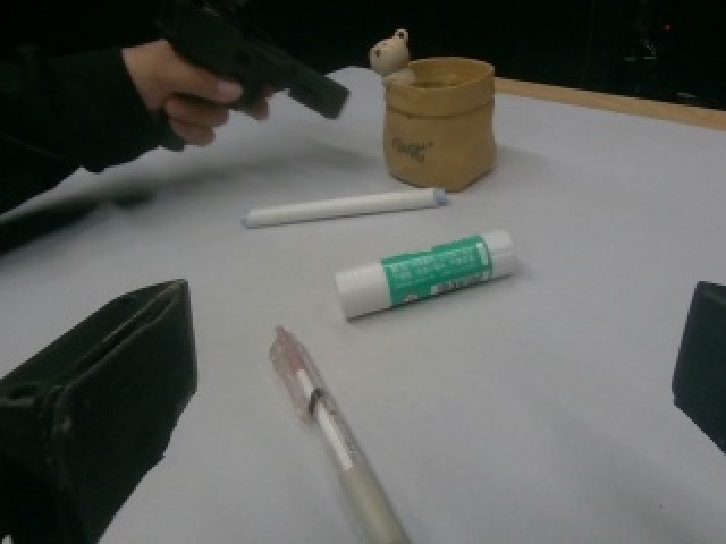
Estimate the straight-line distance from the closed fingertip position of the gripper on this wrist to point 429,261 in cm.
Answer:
14.3

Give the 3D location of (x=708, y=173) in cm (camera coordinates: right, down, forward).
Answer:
(23.7, -6.8, 32.6)

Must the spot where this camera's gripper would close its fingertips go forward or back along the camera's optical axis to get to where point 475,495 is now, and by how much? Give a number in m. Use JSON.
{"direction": "forward", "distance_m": 0.063}

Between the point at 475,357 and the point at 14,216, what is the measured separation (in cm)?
42.8

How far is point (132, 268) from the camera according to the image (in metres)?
0.34

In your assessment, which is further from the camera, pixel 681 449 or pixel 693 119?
pixel 693 119

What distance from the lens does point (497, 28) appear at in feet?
4.76

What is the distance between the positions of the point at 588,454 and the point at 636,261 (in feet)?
0.42

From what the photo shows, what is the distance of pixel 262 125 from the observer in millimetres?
542

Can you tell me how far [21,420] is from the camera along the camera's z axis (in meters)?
0.05

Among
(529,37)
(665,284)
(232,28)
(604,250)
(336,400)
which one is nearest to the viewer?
(336,400)

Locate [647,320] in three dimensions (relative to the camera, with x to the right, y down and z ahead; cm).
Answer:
(13.5, 2.3, 22.8)

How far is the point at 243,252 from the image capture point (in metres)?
0.33

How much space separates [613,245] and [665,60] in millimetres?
1901

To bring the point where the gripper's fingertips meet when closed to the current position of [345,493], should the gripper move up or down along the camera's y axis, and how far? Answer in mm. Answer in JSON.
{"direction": "down", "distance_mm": 75}

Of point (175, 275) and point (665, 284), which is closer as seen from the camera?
point (665, 284)

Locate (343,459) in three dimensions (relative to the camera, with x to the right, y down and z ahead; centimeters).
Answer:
(-0.7, 7.1, 18.7)

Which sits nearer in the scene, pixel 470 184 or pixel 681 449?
pixel 681 449

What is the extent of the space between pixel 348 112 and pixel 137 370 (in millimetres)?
505

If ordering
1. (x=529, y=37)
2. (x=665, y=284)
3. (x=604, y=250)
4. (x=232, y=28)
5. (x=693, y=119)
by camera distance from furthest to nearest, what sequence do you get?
(x=529, y=37) → (x=693, y=119) → (x=232, y=28) → (x=604, y=250) → (x=665, y=284)

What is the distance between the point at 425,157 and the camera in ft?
1.14

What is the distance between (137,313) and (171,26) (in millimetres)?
327

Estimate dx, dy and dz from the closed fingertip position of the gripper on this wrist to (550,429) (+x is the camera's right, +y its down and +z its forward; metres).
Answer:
(0.060, 0.056, 0.079)

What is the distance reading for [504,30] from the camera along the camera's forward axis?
1.45m

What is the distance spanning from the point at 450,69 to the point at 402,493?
303mm

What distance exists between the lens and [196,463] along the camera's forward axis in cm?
20.6

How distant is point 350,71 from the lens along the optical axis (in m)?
0.68
